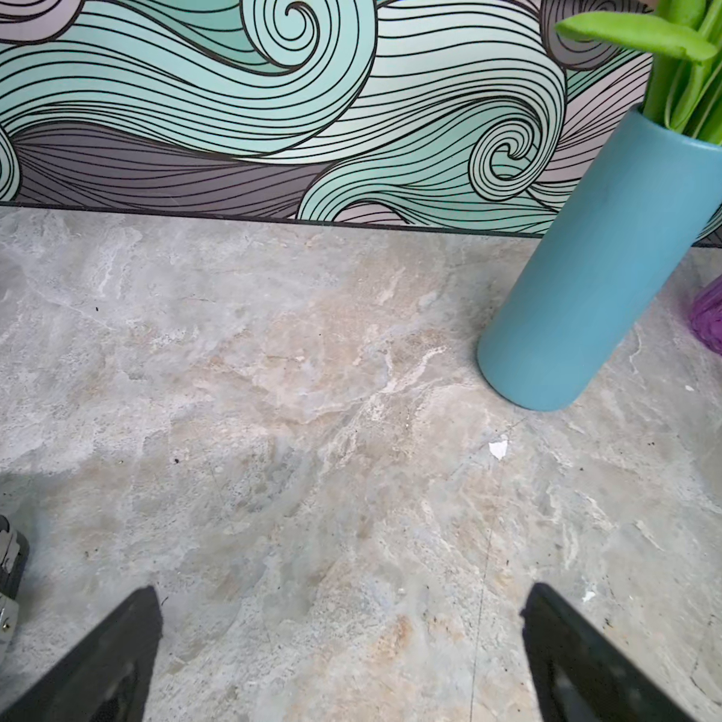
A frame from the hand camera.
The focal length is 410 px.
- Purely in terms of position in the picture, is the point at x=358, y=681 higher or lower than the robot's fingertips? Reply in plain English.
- The point at x=358, y=681 is lower in the picture.
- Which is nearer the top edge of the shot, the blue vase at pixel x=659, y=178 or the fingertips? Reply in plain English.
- The blue vase at pixel x=659, y=178 is nearer the top of the shot than the fingertips.
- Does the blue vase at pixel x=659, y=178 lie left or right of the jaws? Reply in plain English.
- Confirmed: right.
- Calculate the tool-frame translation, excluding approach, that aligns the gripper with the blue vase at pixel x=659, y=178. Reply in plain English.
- Move the gripper 7.3 inches right and 2.9 inches up.
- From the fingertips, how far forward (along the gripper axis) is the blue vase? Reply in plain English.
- 7.6 inches or so.
